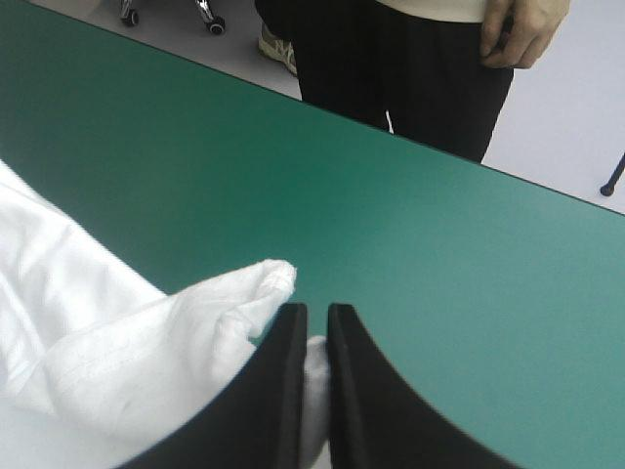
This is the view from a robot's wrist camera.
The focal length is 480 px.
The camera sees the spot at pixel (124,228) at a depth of 39 centimeters.
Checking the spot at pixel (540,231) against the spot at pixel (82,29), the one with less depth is the spot at pixel (540,231).
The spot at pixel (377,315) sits 35 centimeters from the camera.
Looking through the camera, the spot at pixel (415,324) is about 35 centimeters away.
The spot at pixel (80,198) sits 41 centimeters from the camera.
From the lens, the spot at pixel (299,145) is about 44 centimeters away.
